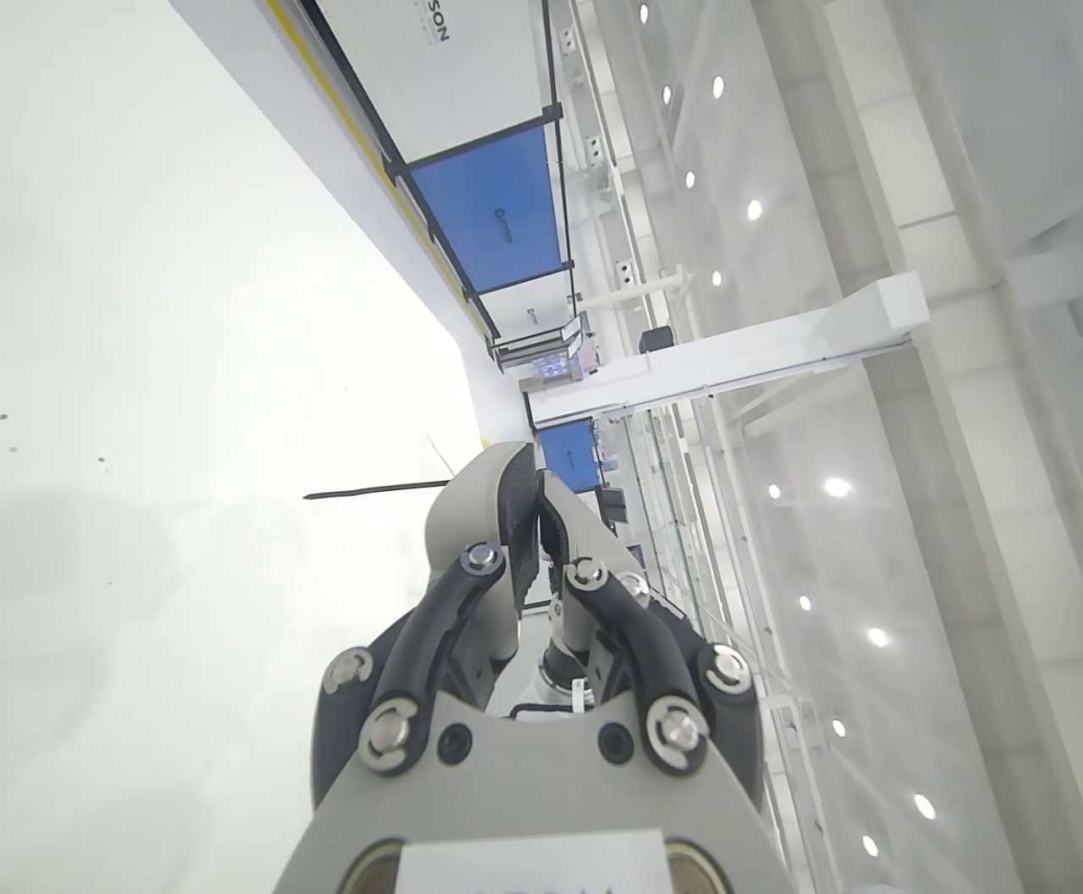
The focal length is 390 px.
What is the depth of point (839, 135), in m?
2.388
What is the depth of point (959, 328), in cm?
197.9
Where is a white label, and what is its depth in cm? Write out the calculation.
Pixel: (611, 861)
Opposite edges: (400, 861), (665, 861)
Size in the image = 665 - 400 = 265 px
Real size ≈ 3.2 cm
Depth = focal length * real size / size in the image = 390 * 3.2 / 265 = 4.7 cm
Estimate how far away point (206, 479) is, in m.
0.207
